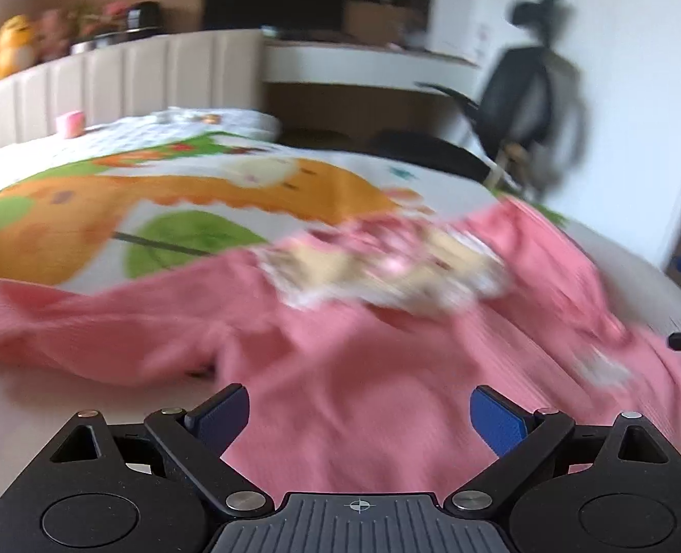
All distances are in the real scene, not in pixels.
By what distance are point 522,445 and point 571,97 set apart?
1285 millimetres

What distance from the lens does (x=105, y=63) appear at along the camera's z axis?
3.751ft

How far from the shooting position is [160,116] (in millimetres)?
1133

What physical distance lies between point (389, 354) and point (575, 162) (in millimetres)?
1123

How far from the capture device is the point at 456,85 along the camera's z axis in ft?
4.890

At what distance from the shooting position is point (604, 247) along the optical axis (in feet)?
1.607

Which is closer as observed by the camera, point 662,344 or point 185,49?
point 662,344

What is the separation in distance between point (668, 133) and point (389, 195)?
76.6 cm

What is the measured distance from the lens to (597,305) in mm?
271

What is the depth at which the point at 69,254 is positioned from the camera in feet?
0.996

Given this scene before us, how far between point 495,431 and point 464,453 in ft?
0.309

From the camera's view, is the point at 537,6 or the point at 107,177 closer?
the point at 107,177

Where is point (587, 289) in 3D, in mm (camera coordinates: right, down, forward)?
(214, 8, 286)

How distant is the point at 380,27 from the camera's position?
1.739 metres

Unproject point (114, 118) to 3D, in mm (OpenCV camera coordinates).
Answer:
(-898, -633, 1251)

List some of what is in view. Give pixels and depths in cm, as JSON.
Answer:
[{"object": "white desk", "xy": [357, 61], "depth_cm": 141.0}, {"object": "black office chair", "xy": [521, 107], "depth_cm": 95.9}, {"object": "cartoon-print cover", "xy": [177, 204], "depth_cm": 40.4}, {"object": "padded headboard", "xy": [116, 92], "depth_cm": 120.6}]

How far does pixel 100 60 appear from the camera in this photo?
3.707 ft

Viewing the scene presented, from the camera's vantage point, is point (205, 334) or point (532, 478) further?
point (205, 334)
